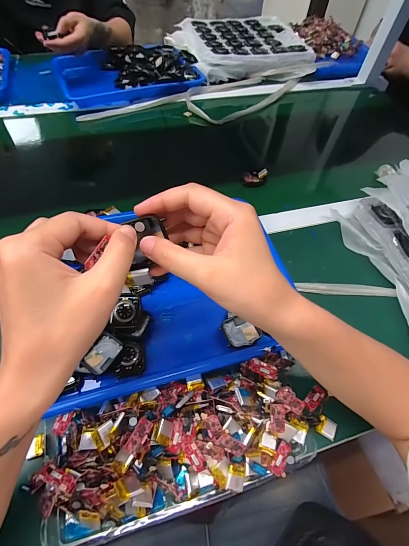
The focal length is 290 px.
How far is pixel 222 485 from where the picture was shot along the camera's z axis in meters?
0.27

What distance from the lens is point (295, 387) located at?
33.8 cm

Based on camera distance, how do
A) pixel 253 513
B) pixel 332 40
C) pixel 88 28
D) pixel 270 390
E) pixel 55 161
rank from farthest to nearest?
pixel 55 161 → pixel 332 40 → pixel 88 28 → pixel 253 513 → pixel 270 390

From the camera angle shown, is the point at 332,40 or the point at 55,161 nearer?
the point at 332,40

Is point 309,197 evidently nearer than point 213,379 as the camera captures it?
No

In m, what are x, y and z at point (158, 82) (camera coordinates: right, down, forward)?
(-0.105, -0.436, 0.663)

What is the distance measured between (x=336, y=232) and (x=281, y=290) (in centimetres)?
32.3

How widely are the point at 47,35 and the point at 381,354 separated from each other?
0.83 m

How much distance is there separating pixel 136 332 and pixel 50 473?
0.14m

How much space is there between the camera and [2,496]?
201mm

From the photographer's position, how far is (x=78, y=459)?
0.851 ft

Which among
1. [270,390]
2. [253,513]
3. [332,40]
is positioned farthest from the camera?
[332,40]

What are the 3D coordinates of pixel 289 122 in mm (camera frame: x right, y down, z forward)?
(482, -853, 1642)

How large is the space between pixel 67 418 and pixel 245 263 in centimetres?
23.6

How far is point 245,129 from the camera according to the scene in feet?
6.71

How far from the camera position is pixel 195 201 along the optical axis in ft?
0.65

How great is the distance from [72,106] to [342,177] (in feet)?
2.76

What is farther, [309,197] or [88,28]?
[309,197]

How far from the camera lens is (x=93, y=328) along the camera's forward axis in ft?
0.55

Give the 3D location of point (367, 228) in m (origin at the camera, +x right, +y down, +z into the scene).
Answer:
(0.260, -0.070, 0.460)

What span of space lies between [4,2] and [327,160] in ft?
3.35

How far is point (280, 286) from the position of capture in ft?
0.65

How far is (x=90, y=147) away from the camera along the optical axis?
1.10 metres
